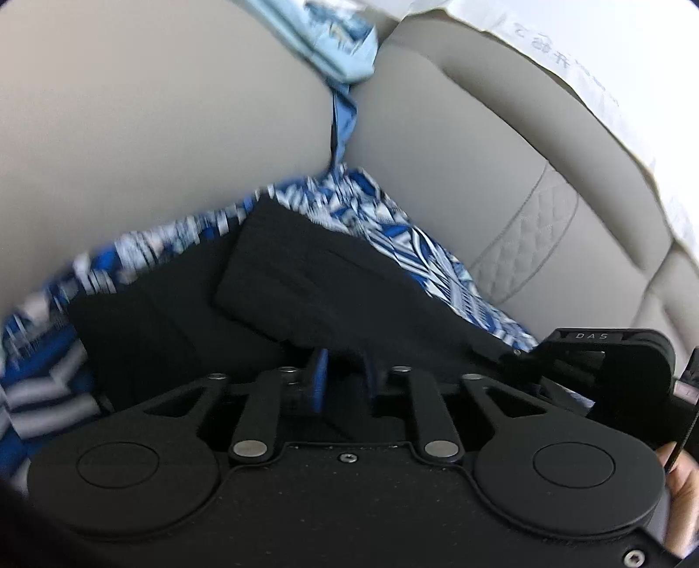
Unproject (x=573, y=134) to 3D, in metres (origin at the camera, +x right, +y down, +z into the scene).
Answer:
(0.369, -0.232, 0.407)

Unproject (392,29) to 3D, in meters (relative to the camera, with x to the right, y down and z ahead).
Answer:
(0.086, -0.488, 0.508)

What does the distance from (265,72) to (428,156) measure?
10.40 inches

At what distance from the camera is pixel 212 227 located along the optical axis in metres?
0.249

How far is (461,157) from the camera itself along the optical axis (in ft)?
1.446

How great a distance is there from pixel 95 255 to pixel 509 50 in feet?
1.961

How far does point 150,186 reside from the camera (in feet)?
0.600

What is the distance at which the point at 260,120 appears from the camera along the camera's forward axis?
0.284 metres

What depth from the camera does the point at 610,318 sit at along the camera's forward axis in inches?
17.86

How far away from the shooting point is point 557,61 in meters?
0.380

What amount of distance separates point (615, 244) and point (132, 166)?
677 mm

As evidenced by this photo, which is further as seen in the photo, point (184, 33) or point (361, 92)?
point (361, 92)

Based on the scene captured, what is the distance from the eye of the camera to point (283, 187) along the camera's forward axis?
0.339 m

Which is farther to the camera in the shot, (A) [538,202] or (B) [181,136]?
(A) [538,202]

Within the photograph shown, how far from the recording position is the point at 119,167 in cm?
15.6

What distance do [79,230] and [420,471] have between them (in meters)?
0.196

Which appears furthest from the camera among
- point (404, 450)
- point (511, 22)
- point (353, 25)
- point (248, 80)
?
point (353, 25)
